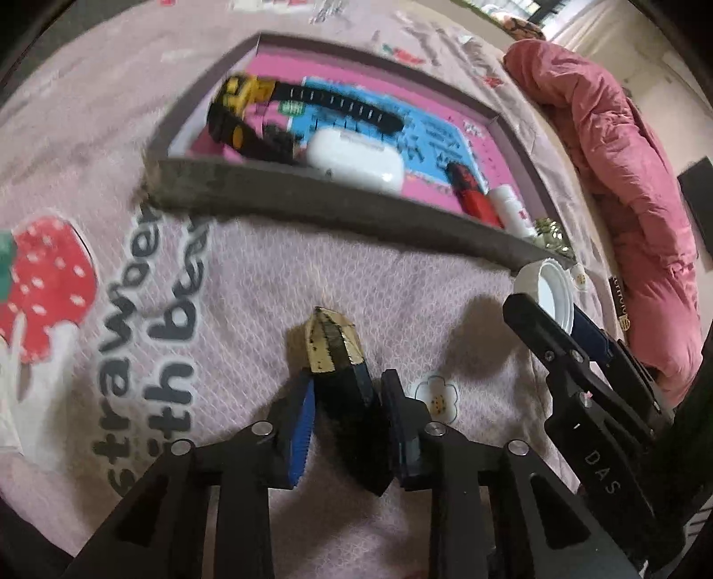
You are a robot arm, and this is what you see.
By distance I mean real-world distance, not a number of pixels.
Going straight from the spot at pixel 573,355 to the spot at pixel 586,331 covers 7 centimetres.
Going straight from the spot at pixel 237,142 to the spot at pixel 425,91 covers 25 centimetres.
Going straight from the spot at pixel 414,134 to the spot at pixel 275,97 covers 12 centimetres.
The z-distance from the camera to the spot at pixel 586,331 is 12 centimetres.
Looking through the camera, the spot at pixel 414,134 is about 20 centimetres away.
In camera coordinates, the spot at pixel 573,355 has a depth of 9 centimetres.
